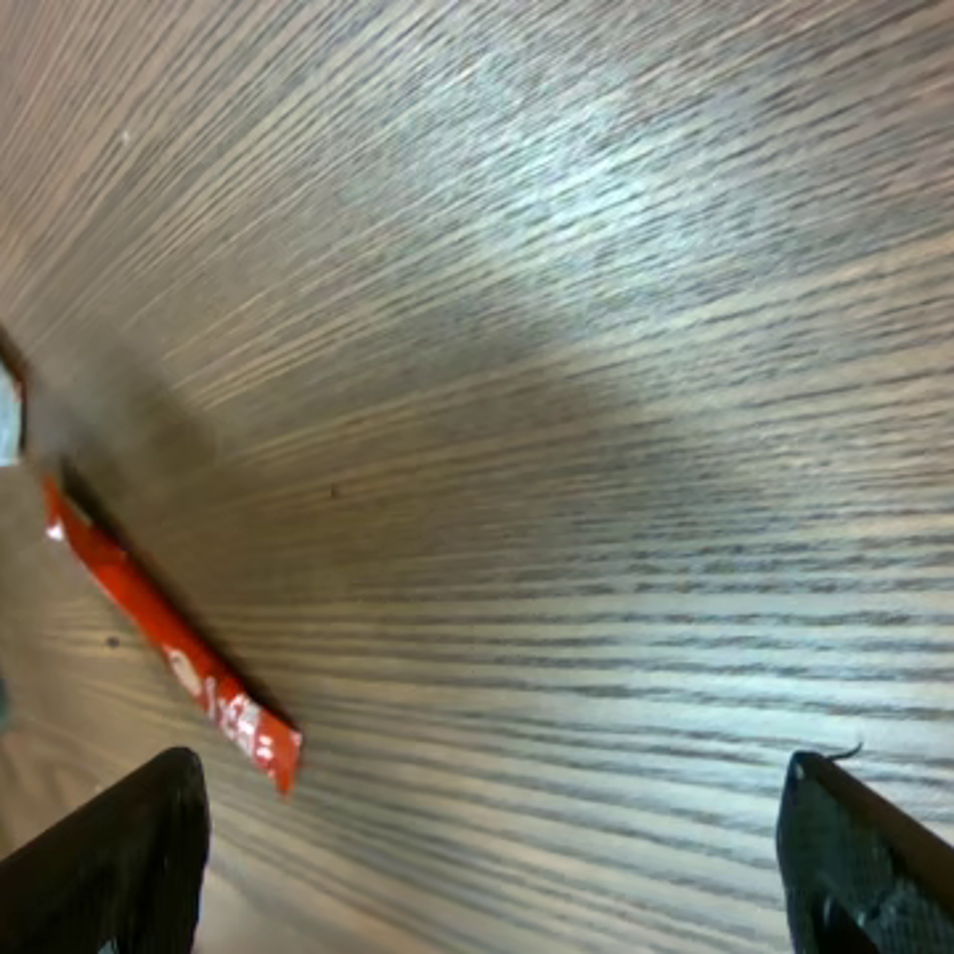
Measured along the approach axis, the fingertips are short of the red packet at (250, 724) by 6.0 inches.
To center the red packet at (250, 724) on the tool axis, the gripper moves 3.2 inches to the left and 4.8 inches down.
